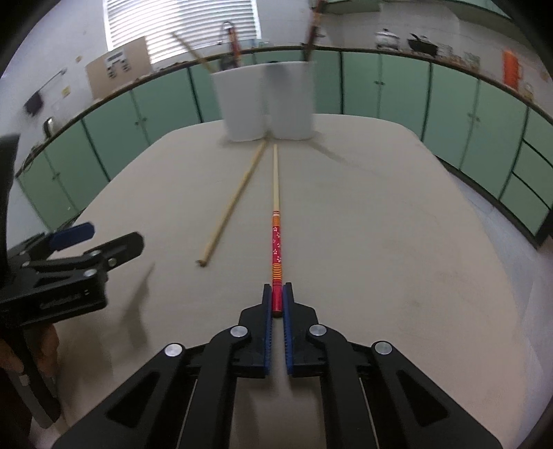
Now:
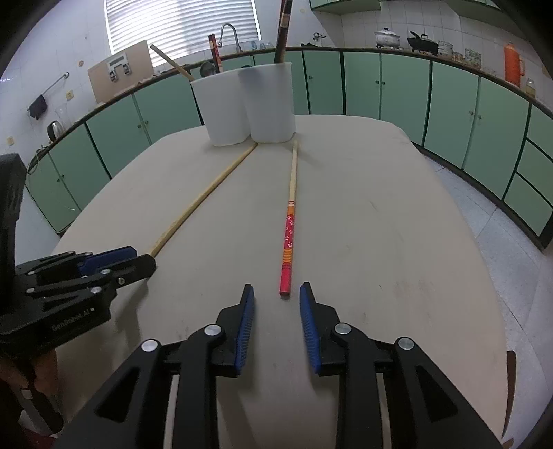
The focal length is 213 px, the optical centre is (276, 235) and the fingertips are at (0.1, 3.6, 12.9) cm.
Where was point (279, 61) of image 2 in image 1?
[306, 60]
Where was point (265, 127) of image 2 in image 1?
[287, 124]
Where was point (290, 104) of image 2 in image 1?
[312, 103]
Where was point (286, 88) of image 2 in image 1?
[310, 86]
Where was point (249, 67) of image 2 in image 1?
[275, 63]
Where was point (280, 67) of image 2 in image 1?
[306, 65]
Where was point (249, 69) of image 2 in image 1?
[276, 65]
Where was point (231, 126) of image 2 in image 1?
[250, 121]
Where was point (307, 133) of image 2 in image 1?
[327, 132]
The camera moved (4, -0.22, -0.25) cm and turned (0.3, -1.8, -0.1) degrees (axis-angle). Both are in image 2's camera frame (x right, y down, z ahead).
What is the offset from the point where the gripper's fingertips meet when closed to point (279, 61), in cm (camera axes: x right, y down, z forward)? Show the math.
In image 1: (306, 60)
Lens distortion: too large to triangulate
Depth ~ 19.9 cm
Right of the camera ~ 0.4 cm
Down from the camera ~ -21.6 cm
From the fingertips = (right, down, depth) - fingertips = (0.4, -21.6, 19.9) - (0.1, 3.6, 12.9) = (0.3, -25.2, 7.0) cm
Between the fingers? no
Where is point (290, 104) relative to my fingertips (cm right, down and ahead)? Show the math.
In image 1: (312, 103)
Lens distortion: too large to triangulate
Depth ~ 25.5 cm
Right of the camera ~ 1.9 cm
Down from the camera ~ -18.2 cm
From the fingertips = (right, down, depth) - fingertips = (1.9, -18.2, 25.5) - (0.1, 3.6, 12.9) = (1.8, -21.8, 12.6) cm
Between the fingers? no
